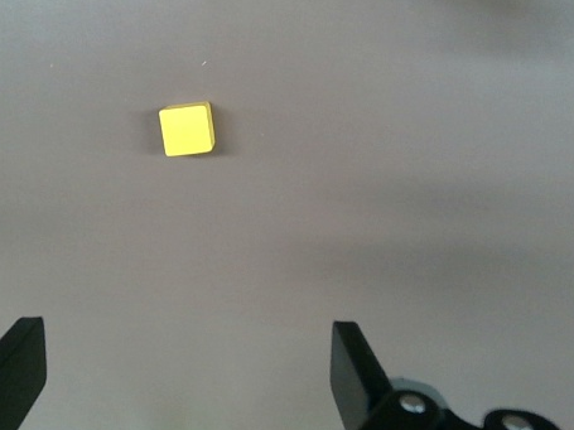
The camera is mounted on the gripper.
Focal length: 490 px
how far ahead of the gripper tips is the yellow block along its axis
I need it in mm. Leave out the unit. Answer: 349
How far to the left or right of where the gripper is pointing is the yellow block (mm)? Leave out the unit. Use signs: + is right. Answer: -25
